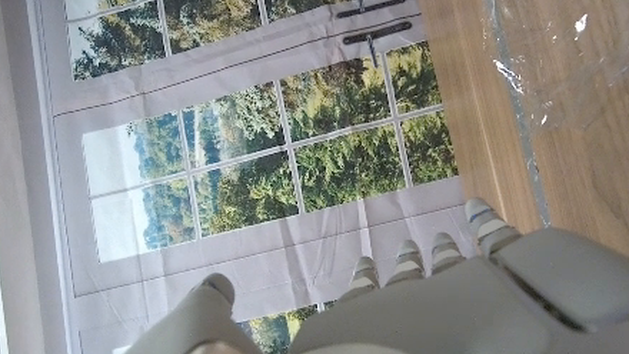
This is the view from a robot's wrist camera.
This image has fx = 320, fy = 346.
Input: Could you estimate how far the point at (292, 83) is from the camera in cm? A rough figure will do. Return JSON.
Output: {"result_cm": 60}
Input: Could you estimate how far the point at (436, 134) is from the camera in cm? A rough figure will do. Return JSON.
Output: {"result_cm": 55}
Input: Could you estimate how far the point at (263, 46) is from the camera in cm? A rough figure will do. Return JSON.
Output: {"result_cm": 62}
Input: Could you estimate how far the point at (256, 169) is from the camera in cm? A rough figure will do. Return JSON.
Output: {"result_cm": 60}
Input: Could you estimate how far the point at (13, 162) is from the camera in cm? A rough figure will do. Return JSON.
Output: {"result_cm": 70}
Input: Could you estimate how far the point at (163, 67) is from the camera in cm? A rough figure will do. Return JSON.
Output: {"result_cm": 67}
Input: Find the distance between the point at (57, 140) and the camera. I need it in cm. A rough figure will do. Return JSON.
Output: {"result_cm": 69}
